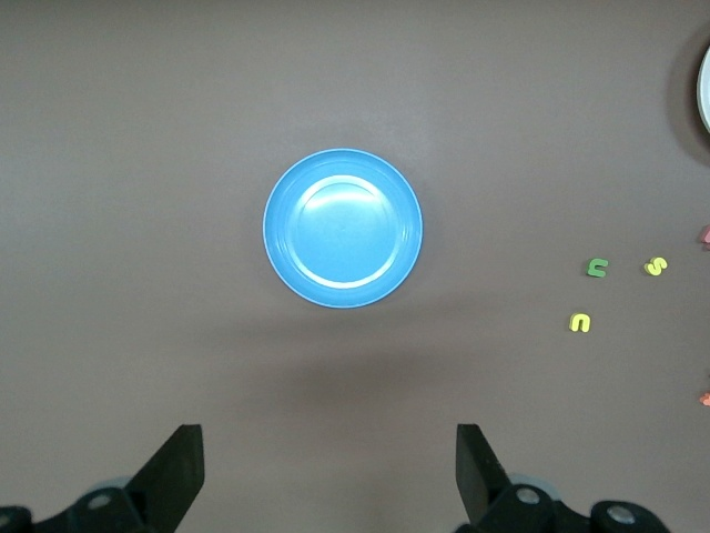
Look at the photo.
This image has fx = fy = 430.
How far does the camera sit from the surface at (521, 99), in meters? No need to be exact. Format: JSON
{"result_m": 0.54}

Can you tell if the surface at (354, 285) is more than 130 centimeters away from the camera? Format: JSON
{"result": false}

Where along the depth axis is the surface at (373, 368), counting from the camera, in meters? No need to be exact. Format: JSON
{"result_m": 0.58}

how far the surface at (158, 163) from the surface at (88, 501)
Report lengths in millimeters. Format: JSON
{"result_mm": 518}

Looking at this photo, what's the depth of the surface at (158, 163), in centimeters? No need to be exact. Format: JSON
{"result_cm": 54}

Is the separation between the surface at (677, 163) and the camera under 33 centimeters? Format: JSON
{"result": false}

